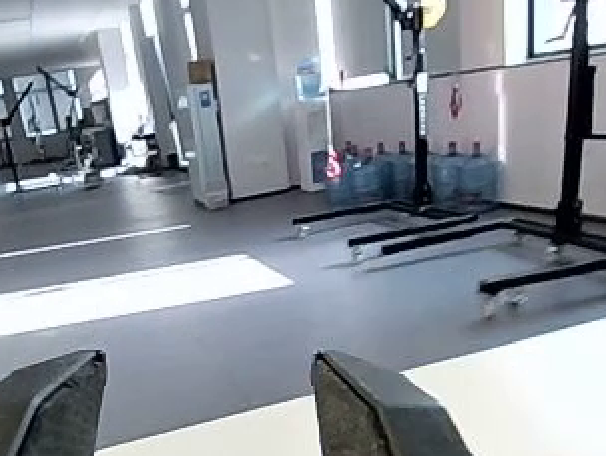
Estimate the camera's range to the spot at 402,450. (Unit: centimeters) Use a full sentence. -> The spot at 402,450 has a depth from the camera of 6.6 centimeters.
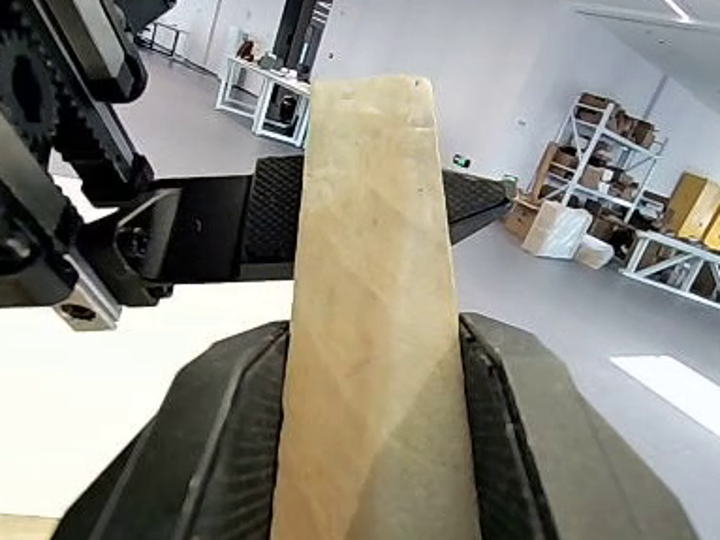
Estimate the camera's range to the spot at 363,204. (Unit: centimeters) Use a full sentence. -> The spot at 363,204 has a depth from the camera of 11.0 centimeters.
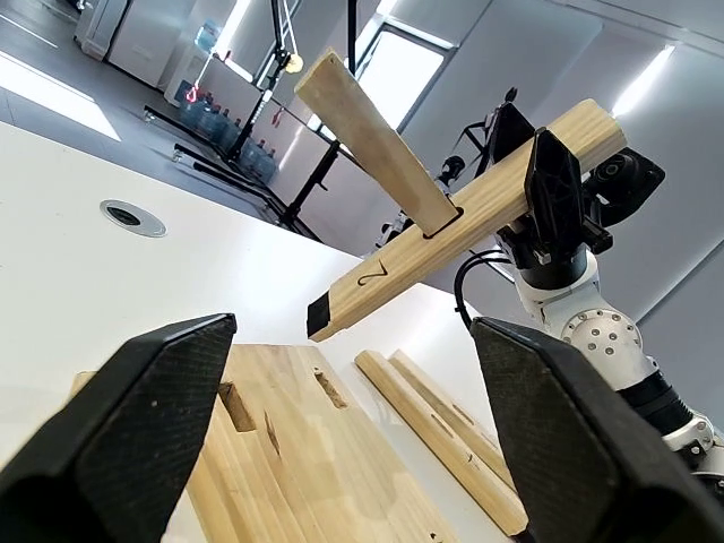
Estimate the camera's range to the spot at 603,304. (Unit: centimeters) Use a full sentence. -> The spot at 603,304 has a depth from the camera of 29.0 centimeters.
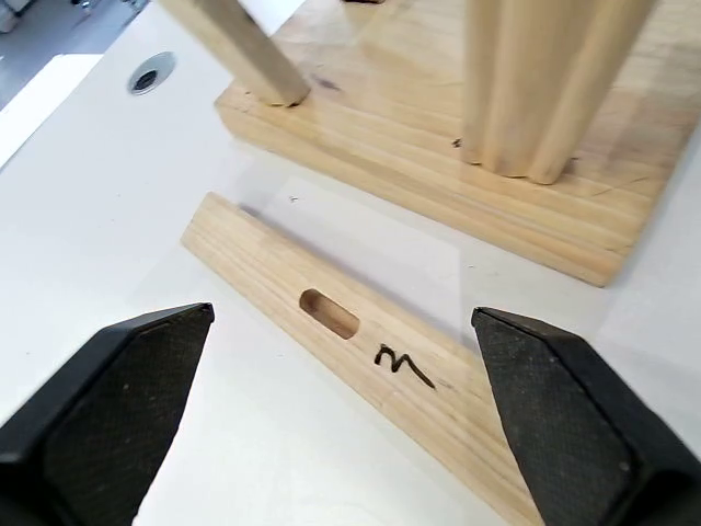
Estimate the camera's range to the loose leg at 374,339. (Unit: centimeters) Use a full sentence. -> The loose leg at 374,339 has a depth from the camera of 12.6 centimeters.
